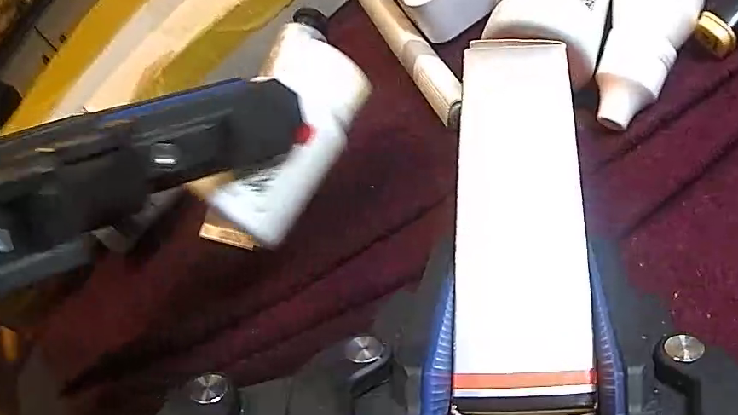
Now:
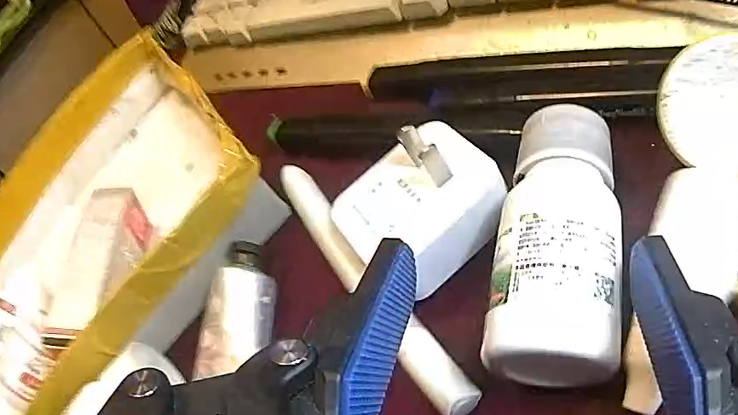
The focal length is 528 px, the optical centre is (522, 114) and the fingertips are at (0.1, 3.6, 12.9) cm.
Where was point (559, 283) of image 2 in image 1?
out of view
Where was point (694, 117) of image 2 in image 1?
out of view
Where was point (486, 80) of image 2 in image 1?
out of view
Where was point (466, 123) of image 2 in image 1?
out of view
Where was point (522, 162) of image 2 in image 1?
out of view
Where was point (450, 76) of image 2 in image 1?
out of view
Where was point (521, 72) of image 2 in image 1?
out of view
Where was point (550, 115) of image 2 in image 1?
out of view
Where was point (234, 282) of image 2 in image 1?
[294, 37]
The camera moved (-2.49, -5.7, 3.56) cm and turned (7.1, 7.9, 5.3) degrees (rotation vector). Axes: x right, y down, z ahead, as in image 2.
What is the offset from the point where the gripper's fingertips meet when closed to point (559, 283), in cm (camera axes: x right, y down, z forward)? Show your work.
Same point in image 1: out of view, so can't triangulate
Estimated depth ≈ 11.7 cm
Right of the camera ≈ 0.9 cm
Down from the camera ≈ 3.9 cm
Offset = (right, down, depth) - fingertips = (0.9, 3.9, 11.7) - (0.1, 3.6, 12.9) = (0.8, 0.3, -1.2) cm
Between the fingers? yes
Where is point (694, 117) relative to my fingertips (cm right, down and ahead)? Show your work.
Same point in image 1: out of view, so can't triangulate
Estimated depth ≈ 13.6 cm
Right of the camera ≈ 4.6 cm
Down from the camera ≈ 0.1 cm
Offset = (right, down, depth) - fingertips = (4.6, 0.1, 13.6) - (0.1, 3.6, 12.9) = (4.5, -3.5, 0.7) cm
Between the fingers? no
